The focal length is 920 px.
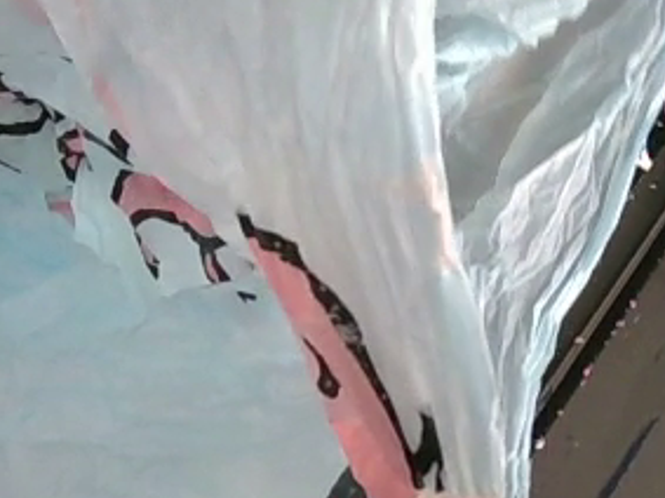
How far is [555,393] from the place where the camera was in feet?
1.54

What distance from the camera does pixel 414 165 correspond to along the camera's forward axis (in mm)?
103

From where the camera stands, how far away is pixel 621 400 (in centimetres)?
48.6

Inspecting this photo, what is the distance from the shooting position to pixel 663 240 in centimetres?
51.3

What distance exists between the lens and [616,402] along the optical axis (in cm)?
48.5
